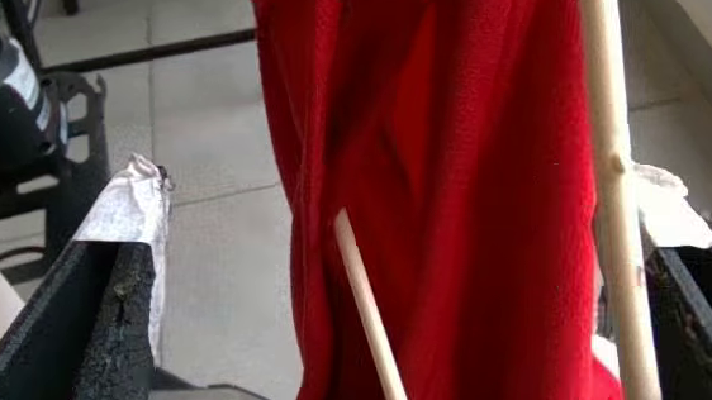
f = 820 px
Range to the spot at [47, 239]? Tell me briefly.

Close to 1.9 feet.

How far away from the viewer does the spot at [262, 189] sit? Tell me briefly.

It's 4.1 feet away.

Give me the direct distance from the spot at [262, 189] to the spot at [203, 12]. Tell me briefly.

approx 1.6 feet

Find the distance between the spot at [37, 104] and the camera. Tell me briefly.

The spot at [37, 104] sits about 2.0 feet away.

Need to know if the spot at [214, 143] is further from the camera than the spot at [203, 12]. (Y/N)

N

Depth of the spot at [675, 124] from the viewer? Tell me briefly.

Its depth is about 4.1 feet.

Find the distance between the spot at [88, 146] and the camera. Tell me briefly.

Looks like 2.1 feet.

